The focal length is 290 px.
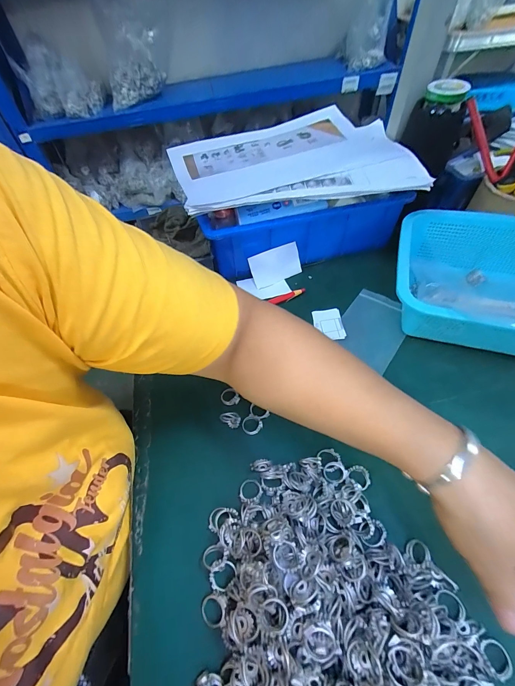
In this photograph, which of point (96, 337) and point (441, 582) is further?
point (441, 582)

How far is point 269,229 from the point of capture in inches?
15.81

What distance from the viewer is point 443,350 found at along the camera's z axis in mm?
367

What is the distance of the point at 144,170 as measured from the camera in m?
1.897

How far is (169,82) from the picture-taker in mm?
1729

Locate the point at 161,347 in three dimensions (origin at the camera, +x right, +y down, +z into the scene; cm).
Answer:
(-6.5, 0.4, 19.1)

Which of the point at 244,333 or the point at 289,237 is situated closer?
the point at 244,333

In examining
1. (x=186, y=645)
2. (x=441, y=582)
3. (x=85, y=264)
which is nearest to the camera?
(x=85, y=264)

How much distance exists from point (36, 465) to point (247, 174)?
0.461 m

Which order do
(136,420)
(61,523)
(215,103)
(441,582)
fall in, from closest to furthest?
(61,523), (441,582), (136,420), (215,103)

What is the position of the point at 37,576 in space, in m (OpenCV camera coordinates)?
(-0.129, 0.137, 0.152)

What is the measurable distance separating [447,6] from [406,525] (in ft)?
1.807

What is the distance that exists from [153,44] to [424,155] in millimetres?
1739

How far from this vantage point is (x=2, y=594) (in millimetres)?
139

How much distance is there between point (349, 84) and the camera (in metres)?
1.489

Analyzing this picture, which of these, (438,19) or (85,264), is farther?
(438,19)

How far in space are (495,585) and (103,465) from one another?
0.272 m

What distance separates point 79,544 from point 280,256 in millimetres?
400

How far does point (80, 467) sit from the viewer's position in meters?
0.178

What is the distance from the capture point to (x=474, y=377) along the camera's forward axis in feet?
1.132

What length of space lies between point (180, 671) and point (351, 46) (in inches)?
78.71

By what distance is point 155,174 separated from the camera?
6.284 ft

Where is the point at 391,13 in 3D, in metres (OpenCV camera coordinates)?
(0.523, -1.304, 1.335)
